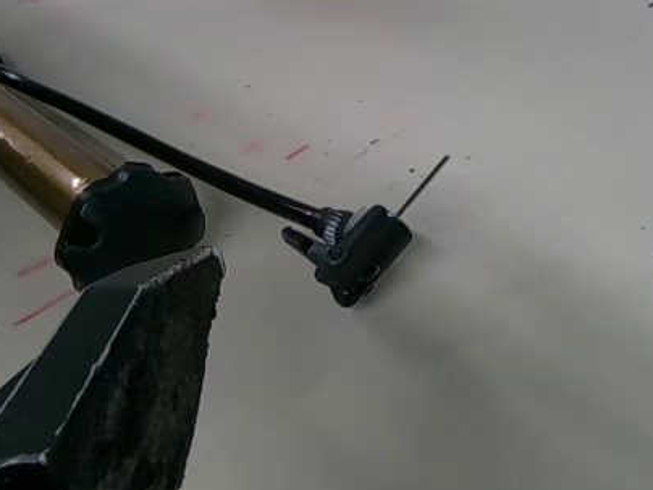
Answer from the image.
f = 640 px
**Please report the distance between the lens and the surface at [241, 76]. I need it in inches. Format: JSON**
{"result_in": 11.5}

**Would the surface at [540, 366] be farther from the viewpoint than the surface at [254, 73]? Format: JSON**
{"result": false}

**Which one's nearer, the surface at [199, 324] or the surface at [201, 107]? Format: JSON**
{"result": "surface at [199, 324]"}

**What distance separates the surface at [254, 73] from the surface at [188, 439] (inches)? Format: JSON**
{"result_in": 9.1}

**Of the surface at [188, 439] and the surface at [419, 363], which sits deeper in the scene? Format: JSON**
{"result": "surface at [419, 363]"}

